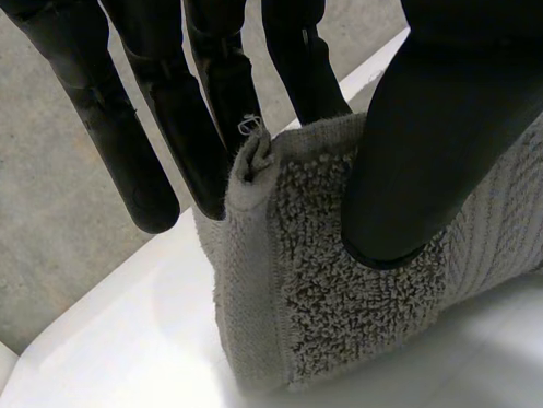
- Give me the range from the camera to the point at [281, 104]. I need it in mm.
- 681 mm
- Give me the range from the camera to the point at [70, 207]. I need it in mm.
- 598 mm
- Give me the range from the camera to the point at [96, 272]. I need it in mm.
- 619 mm
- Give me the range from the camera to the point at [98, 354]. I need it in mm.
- 383 mm
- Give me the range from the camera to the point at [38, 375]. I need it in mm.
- 445 mm
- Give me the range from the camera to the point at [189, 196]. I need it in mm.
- 649 mm
